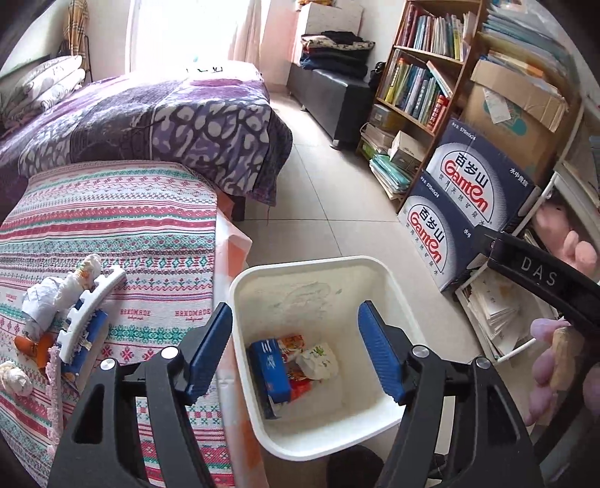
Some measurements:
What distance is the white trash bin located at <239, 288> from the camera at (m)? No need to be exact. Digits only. 0.26
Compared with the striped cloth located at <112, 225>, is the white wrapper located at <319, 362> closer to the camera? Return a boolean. False
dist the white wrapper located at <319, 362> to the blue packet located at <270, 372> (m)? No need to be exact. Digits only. 0.10
